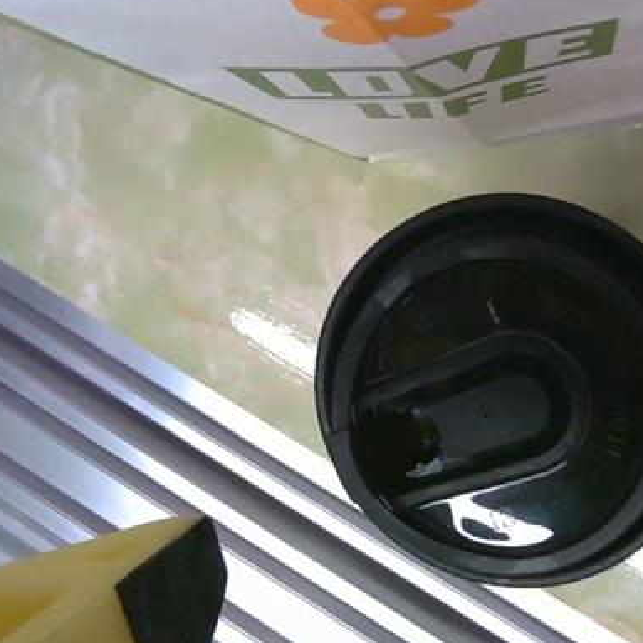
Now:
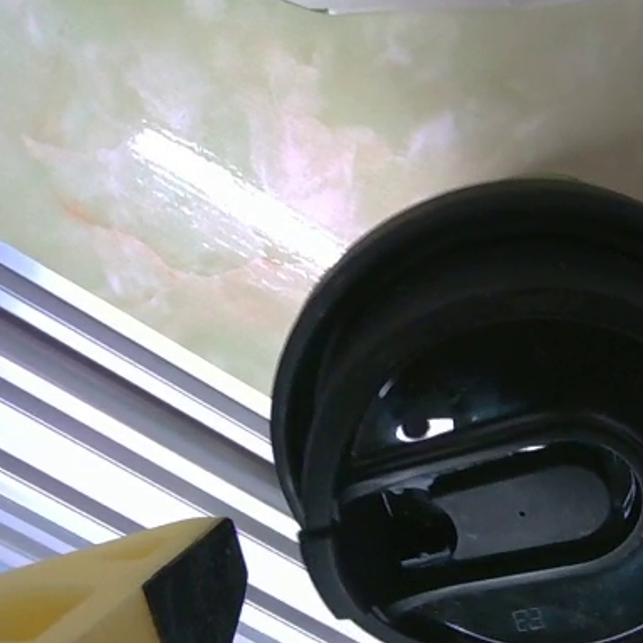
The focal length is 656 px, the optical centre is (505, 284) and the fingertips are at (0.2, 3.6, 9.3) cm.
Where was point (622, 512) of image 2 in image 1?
[559, 413]
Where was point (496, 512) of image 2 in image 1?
[467, 416]
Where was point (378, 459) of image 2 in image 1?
[384, 378]
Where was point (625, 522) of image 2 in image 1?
[562, 422]
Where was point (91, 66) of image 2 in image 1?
[206, 201]
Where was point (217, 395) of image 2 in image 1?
[289, 472]
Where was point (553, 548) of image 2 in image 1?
[510, 446]
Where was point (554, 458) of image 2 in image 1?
[507, 368]
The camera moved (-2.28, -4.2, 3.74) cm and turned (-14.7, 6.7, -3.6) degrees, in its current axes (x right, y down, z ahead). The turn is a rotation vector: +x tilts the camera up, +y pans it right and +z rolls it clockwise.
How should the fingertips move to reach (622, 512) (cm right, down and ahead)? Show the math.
In image 1: (559, 413)
Lens distortion: small
Corrected for the turn = (559, 413) rotated by (14.7, -6.7, 3.6) degrees = (479, 244)
Shift in y = 244 - 512 = -268 px
Pixels from centre = 244 - 284 = -40 px
Depth = (focal length * move down - pixels from centre * move ahead) / shift = (656 * (-4.2) - (-40) * 3.74) / (-268) = (-2755.2 - (-149.6)) / (-268) = -2605.6 / (-268) = 9.7 cm
Right of the camera = (x - centre x) * depth / focal length = (622 - 505) * 9.7 / 656 = 1.7 cm
Down from the camera = (y - centre y) * depth / focal length = (512 - 284) * 9.7 / 656 = 3.4 cm
From the fingertips = (right, down, depth) - fingertips = (1.7, 3.4, 9.7) - (0.2, 3.6, 9.3) = (1.5, -0.2, 0.4) cm
Between the fingers? maybe
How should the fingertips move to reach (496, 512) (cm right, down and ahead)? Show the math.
In image 1: (467, 416)
Lens distortion: small
Corrected for the turn = (467, 416) rotated by (14.7, -6.7, 3.6) degrees = (387, 241)
Shift in y = 241 - 512 = -271 px
Pixels from centre = 241 - 284 = -43 px
Depth = (focal length * move down - pixels from centre * move ahead) / shift = (656 * (-4.2) - (-43) * 3.74) / (-271) = (-2755.2 - (-160.82)) / (-271) = -2594.38 / (-271) = 9.6 cm
Right of the camera = (x - centre x) * depth / focal length = (496 - 505) * 9.6 / 656 = -0.1 cm
Down from the camera = (y - centre y) * depth / focal length = (512 - 284) * 9.6 / 656 = 3.3 cm
From the fingertips = (right, down, depth) - fingertips = (-0.1, 3.3, 9.6) - (0.2, 3.6, 9.3) = (-0.3, -0.3, 0.3) cm
Between the fingers? yes
